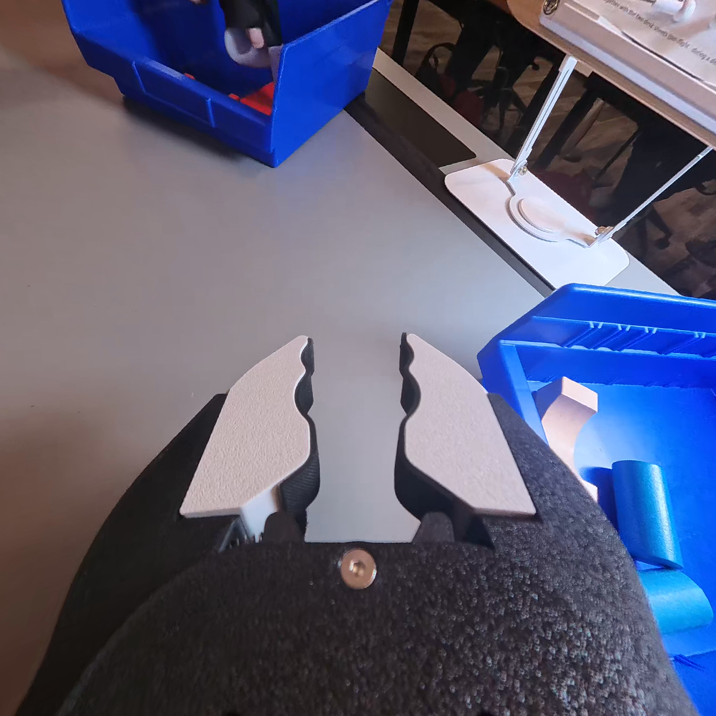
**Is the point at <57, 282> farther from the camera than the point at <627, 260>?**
no

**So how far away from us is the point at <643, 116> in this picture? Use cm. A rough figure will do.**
113

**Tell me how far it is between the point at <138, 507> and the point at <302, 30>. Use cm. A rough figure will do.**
62

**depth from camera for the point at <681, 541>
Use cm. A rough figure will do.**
22

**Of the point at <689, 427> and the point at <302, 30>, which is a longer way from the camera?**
point at <302, 30>

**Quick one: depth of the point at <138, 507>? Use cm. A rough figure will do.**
6

